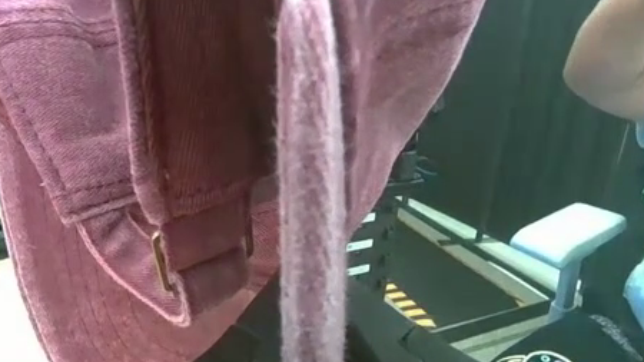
Judging by eye, the point at (470,138) is 2490 mm from the camera.
In the depth comparison of the point at (583,152) and the point at (573,243), the closer one is the point at (573,243).
The depth at the point at (561,258) is 811 mm.
The point at (286,325) lies at roughly 63 mm from the camera.
From the lens, the point at (33,93) is about 131 mm away.
Along the camera's viewing axis, the point at (465,226) is 2635 mm out.
The estimated distance from the point at (286,325) to the point at (465,226) is 2700 mm.
